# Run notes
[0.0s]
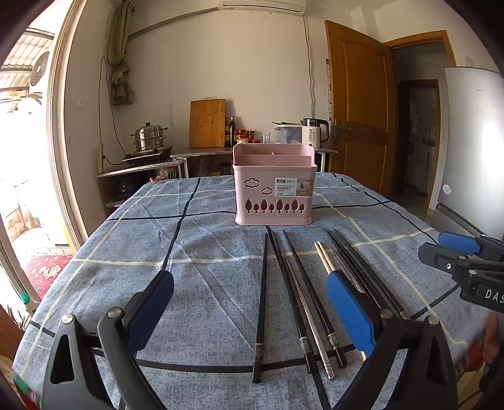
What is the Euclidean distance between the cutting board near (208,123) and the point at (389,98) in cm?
172 centimeters
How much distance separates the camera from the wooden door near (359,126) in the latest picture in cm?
131 centimeters
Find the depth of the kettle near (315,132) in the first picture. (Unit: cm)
122 centimeters
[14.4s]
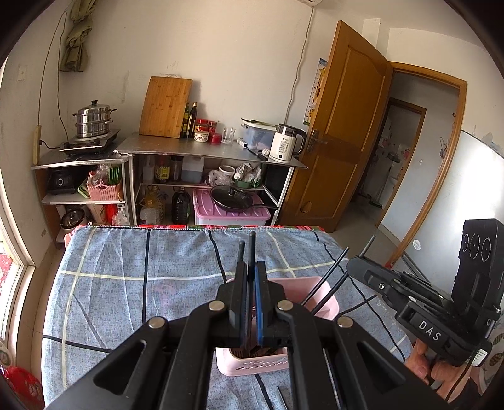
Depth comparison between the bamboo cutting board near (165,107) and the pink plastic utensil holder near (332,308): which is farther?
the bamboo cutting board
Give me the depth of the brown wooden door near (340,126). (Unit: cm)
125 centimeters
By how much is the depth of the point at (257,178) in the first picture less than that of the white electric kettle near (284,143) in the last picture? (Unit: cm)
79 centimeters
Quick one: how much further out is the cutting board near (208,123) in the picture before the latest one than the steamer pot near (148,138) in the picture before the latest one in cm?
26 centimeters
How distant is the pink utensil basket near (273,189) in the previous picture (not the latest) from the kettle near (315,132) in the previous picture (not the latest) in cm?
113 centimeters
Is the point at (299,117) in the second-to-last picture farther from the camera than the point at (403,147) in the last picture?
no
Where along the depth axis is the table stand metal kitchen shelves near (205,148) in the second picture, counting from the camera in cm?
111 centimeters
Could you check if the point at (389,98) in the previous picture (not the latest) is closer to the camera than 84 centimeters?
no
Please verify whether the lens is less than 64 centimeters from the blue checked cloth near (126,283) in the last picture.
yes
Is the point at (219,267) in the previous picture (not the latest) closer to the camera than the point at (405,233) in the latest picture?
yes
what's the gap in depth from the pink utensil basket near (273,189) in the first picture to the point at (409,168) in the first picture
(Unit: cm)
215 centimeters
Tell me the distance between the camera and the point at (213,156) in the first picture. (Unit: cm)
153 centimeters
